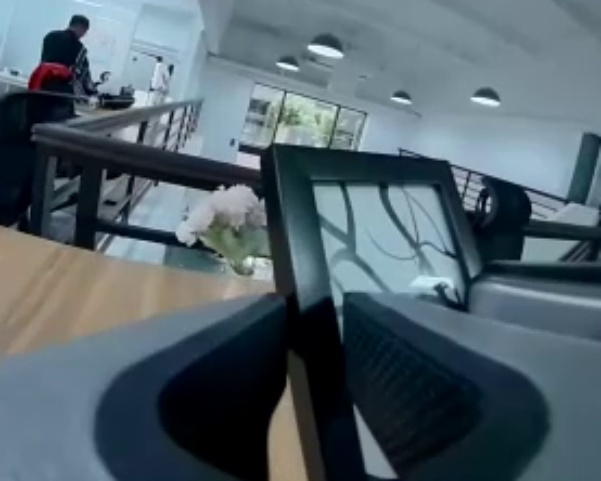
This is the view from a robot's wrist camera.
Operator: Which object lies further away from the lens, the point at column 435, row 209 or the point at column 72, row 284?
Robot: The point at column 72, row 284
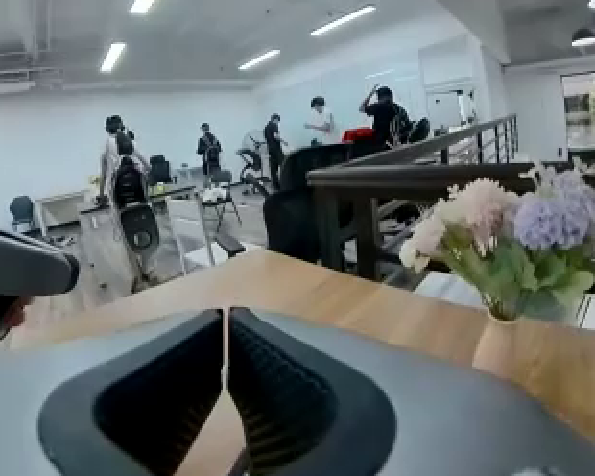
Operator: Which object lies further away from the lens, the point at column 292, row 238 or the point at column 14, row 62?
Robot: The point at column 14, row 62
